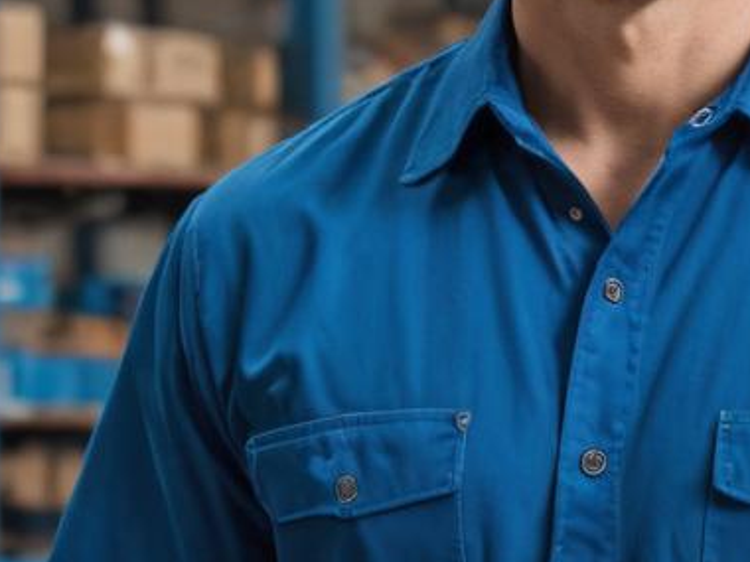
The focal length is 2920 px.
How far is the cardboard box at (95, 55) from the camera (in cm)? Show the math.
Opposite edges: (46, 60), (145, 60)
True size ≈ 35.2 cm
Size in the image = 145 − 46 = 99 px
Distance = focal length × true size ÷ size in the image = 2920 × 35.2 ÷ 99 = 1038.2 cm
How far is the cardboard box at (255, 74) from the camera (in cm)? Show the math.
Opposite edges: (255, 44), (255, 111)
True size ≈ 25.1 cm
Size in the image = 111 − 44 = 67 px
Distance = focal length × true size ÷ size in the image = 2920 × 25.1 ÷ 67 = 1093.9 cm
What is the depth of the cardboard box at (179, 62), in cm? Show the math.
Opposite edges: (145, 67), (222, 67)
True size ≈ 28.1 cm
Size in the image = 222 − 145 = 77 px
Distance = focal length × true size ÷ size in the image = 2920 × 28.1 ÷ 77 = 1065.6 cm
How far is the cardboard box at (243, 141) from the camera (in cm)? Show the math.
Opposite edges: (205, 133), (281, 133)
True size ≈ 28.4 cm
Size in the image = 281 − 205 = 76 px
Distance = focal length × true size ÷ size in the image = 2920 × 28.4 ÷ 76 = 1091.2 cm
